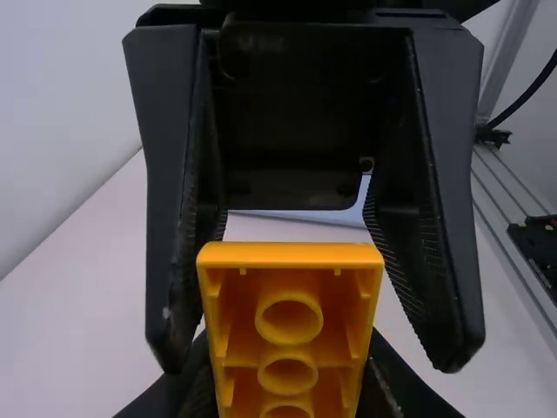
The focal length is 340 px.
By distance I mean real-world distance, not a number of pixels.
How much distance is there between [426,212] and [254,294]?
0.04 meters

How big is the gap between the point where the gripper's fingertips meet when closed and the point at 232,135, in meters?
0.07

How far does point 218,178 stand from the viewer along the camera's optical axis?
0.11m

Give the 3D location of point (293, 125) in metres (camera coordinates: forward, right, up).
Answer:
(0.113, 0.003, 0.029)

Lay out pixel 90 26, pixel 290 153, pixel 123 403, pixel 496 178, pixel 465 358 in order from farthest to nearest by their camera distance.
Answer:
1. pixel 496 178
2. pixel 90 26
3. pixel 123 403
4. pixel 290 153
5. pixel 465 358

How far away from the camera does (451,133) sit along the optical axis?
0.07 m

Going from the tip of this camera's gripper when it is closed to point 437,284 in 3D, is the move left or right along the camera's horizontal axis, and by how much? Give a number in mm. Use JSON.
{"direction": "right", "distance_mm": 28}

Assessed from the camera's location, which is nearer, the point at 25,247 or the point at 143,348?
the point at 143,348

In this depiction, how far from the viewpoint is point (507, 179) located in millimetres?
679

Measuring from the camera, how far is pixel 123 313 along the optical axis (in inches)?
15.51

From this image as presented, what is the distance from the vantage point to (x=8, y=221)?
1.465 ft

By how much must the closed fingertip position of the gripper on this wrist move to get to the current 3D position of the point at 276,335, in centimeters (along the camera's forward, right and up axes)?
(-3.2, -0.2, 1.1)

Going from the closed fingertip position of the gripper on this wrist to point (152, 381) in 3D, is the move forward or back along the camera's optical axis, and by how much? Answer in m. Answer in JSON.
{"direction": "forward", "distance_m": 0.237}

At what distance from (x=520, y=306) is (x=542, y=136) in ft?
2.07

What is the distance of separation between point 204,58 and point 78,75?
591mm

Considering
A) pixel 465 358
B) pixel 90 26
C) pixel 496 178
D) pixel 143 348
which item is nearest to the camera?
pixel 465 358

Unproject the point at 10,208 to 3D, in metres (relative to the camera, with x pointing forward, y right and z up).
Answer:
(0.449, -0.367, 0.005)

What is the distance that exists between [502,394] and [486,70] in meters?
0.72

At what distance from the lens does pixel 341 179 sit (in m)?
0.13

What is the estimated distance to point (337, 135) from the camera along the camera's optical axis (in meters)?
0.12

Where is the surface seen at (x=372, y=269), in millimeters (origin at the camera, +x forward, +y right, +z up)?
(58, 15, -10)

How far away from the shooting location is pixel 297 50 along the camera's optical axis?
9.5 centimetres

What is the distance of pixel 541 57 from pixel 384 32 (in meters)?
0.92

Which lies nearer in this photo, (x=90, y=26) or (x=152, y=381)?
(x=152, y=381)

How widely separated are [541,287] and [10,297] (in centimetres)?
66.6

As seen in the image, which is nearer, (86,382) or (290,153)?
(290,153)

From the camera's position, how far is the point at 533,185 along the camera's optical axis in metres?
0.67
